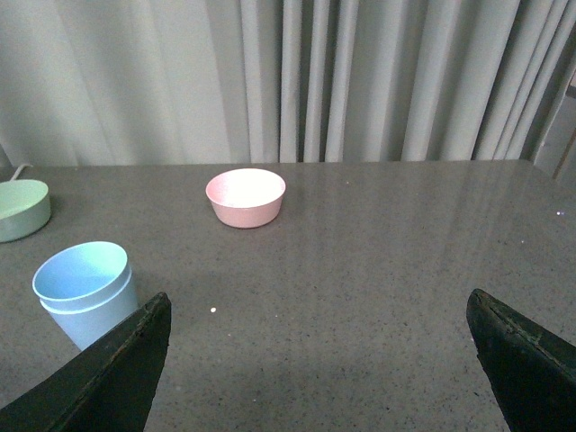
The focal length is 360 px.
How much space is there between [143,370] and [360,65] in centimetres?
65.1

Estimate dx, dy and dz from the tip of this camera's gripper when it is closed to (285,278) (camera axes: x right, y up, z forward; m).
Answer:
(-0.011, -0.049, 0.341)

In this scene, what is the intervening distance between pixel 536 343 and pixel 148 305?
89 millimetres

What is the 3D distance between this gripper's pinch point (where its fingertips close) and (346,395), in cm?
25.6

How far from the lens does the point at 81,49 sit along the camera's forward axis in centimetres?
59.3

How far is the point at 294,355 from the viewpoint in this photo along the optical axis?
34.8cm

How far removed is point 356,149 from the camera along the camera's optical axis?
73.6cm

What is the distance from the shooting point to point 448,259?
0.47 meters

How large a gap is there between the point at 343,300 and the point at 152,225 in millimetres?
310

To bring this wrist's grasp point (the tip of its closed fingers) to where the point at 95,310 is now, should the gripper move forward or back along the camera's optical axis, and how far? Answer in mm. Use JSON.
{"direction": "forward", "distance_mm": 200}

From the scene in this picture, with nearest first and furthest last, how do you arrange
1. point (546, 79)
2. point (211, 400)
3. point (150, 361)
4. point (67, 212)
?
point (150, 361), point (211, 400), point (67, 212), point (546, 79)

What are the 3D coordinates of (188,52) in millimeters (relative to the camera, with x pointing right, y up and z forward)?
(-170, 285, 606)

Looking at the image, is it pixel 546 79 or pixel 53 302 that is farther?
pixel 546 79

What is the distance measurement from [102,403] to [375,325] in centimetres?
34.6

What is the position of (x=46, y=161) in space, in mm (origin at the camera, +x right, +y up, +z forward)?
(-499, 121, 732)

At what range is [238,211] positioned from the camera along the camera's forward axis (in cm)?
50.5

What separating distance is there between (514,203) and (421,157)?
20.0 centimetres

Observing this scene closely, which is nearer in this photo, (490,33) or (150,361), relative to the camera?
(150,361)

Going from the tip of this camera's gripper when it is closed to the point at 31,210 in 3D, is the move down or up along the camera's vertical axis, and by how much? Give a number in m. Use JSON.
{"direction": "up", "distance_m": 0.037}

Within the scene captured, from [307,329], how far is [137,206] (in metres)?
0.37

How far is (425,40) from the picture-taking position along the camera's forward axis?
61.9 centimetres

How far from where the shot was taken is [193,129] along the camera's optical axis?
69.0 centimetres

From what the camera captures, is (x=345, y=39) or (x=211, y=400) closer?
(x=211, y=400)

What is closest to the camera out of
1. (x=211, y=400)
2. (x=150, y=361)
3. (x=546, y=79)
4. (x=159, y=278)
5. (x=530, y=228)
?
(x=150, y=361)

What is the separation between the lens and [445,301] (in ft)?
1.34

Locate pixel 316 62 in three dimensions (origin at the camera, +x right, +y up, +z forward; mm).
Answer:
(48, 269, 609)

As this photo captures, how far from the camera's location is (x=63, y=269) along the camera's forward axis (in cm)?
33.6
